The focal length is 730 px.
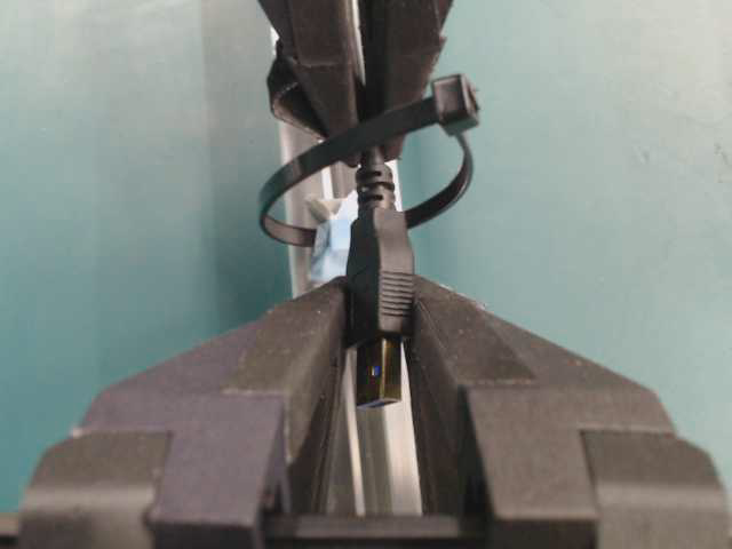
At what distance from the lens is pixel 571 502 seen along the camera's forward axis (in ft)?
0.211

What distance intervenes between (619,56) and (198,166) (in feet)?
0.435

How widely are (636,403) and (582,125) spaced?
158 millimetres

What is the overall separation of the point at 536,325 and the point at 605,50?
0.090 m

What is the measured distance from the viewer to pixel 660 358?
0.666 feet

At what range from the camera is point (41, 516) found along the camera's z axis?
6.3 cm

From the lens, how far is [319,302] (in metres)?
0.124

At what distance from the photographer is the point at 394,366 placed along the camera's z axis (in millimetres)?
135

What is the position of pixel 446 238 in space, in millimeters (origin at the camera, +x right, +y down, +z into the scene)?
(27, -9, 209)

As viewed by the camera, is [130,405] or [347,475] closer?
[130,405]

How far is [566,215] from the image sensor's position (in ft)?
0.695

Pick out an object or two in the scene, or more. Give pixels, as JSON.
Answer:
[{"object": "wire", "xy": [380, 269]}]

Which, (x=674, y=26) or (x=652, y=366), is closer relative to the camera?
(x=652, y=366)

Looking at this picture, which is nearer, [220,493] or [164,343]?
[220,493]

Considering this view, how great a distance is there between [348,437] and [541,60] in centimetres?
13.1

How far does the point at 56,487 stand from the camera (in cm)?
6.5

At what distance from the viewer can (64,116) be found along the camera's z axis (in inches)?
8.42

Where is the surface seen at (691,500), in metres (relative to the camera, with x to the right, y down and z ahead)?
(0.030, 0.020, 0.064)
